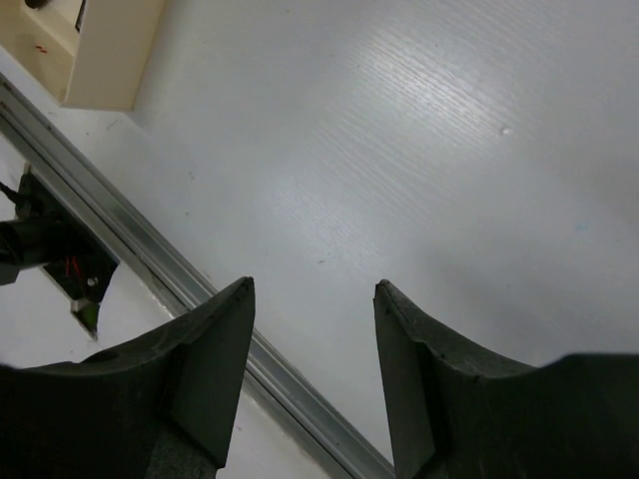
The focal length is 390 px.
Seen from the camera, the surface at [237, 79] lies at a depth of 34.9 centimetres.
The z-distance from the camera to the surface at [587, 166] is 24.3 centimetres.
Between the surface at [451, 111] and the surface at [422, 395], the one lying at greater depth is the surface at [451, 111].
